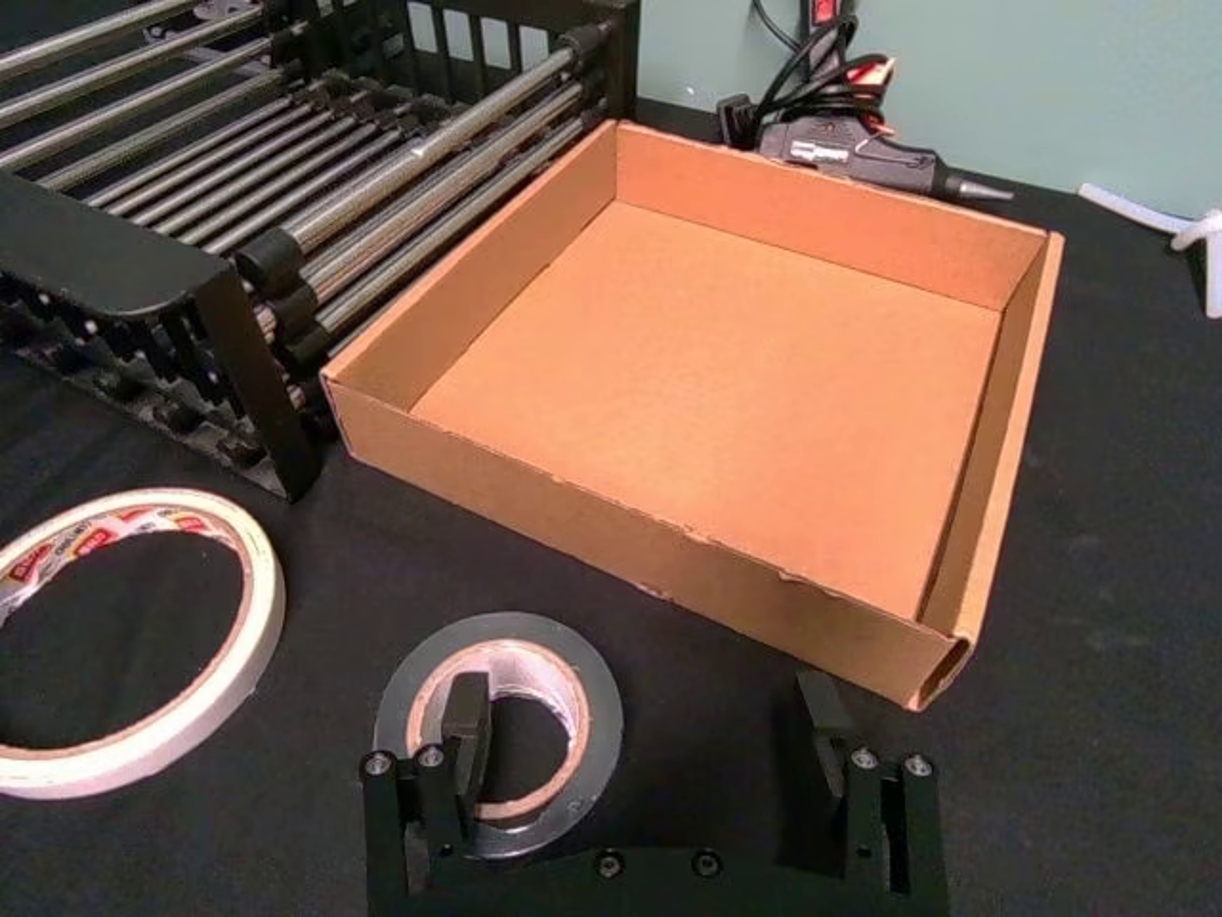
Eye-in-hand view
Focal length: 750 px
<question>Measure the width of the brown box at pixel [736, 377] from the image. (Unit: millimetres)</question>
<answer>The brown box at pixel [736, 377] measures 202 mm across.</answer>
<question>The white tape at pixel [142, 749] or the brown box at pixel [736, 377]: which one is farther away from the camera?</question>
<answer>Between the brown box at pixel [736, 377] and the white tape at pixel [142, 749], the one that lies farther from the camera is the brown box.</answer>
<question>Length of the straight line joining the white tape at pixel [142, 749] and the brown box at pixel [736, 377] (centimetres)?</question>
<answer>Between the white tape at pixel [142, 749] and the brown box at pixel [736, 377], the distance is 22.2 cm.</answer>
